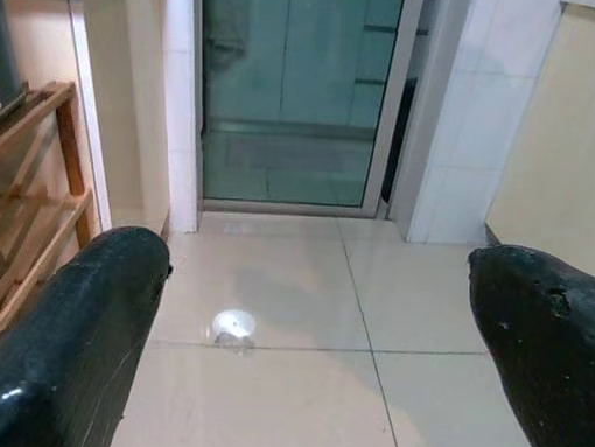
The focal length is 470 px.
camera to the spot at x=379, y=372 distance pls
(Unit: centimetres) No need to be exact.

Estimated at 101 centimetres.

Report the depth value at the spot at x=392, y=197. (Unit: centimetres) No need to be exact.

That's 145 centimetres.

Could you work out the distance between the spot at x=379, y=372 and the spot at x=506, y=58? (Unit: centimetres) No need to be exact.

The distance is about 78 centimetres.

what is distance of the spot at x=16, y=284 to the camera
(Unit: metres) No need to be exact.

About 0.60 metres from the camera.

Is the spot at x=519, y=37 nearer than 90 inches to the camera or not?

yes

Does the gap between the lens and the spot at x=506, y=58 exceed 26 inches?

yes

